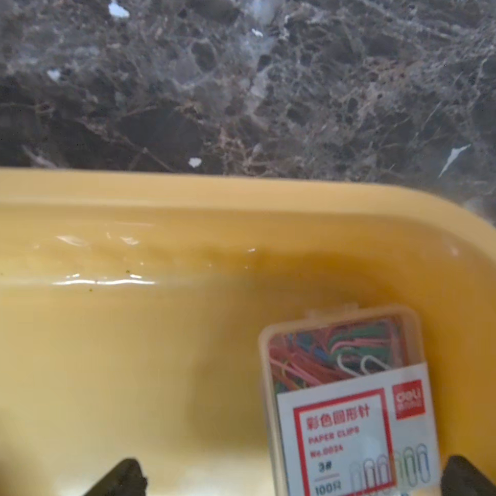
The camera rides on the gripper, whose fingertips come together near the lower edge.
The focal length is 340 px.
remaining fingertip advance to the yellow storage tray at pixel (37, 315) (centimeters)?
3.4 centimeters.

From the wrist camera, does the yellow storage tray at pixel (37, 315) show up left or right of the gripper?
I'm going with left.

